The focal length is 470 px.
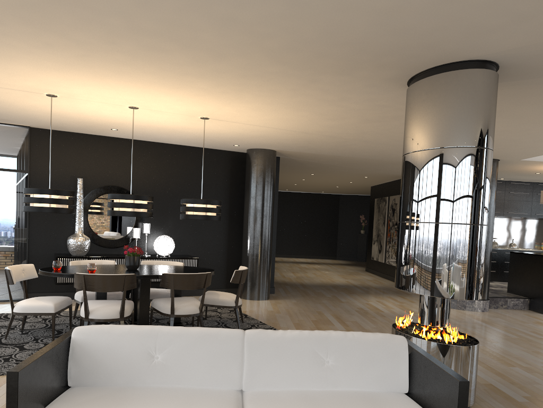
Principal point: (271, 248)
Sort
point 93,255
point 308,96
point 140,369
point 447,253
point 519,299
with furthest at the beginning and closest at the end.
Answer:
point 519,299
point 93,255
point 308,96
point 447,253
point 140,369

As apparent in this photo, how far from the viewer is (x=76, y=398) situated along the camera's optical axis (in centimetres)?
236

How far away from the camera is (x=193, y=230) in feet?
28.2

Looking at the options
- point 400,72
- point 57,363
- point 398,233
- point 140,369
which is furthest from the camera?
point 398,233

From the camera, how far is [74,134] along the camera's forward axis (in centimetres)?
759

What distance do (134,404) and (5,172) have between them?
20.6ft

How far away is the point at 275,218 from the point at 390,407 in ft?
23.2

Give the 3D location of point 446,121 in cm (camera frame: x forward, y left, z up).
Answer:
(368, -138, 100)

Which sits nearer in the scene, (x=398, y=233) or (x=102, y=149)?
(x=398, y=233)

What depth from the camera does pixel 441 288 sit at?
3.72 m

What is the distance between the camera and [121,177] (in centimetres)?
797

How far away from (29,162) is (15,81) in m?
2.80

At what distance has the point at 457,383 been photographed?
2.15m

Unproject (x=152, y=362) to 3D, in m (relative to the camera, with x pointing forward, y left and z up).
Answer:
(2.61, 0.66, -0.63)

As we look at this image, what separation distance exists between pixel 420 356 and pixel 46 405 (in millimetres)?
1954

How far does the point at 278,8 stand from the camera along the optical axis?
2.87 meters

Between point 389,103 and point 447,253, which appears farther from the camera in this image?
point 389,103

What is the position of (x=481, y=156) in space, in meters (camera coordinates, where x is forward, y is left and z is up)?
(3.61, -1.62, 0.71)

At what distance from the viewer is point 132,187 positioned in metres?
8.06

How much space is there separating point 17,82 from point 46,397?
12.4 feet

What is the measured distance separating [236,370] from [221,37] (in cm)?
233

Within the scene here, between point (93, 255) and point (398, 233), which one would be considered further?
point (93, 255)

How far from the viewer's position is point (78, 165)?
7.66 meters
